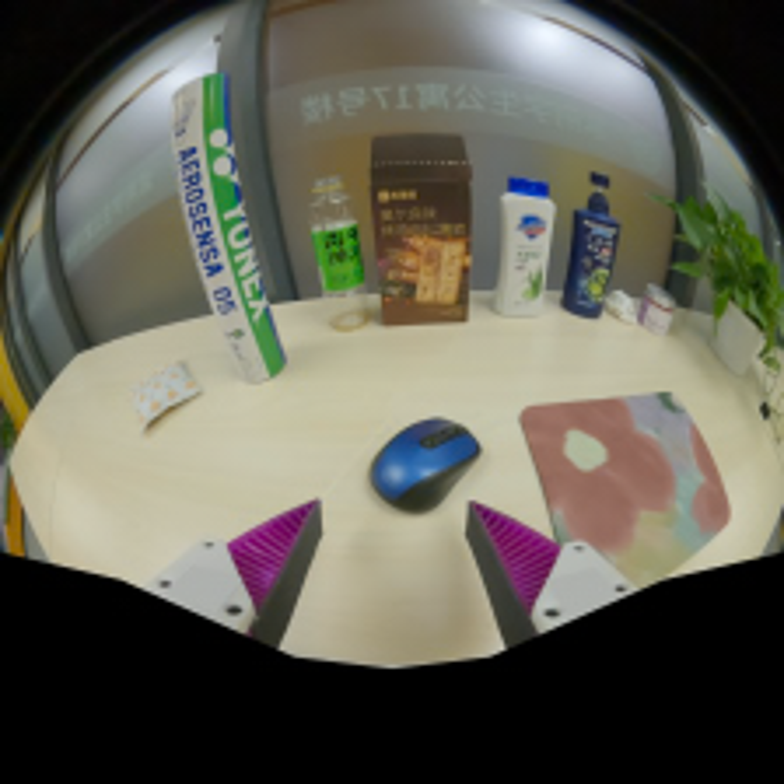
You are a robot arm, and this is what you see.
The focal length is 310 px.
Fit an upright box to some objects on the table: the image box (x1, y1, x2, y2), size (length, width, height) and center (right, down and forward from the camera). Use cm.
- blue computer mouse: [371, 420, 480, 511], [8.2, 5.2, 3.8], [2.6, 5.8, 22.8] cm

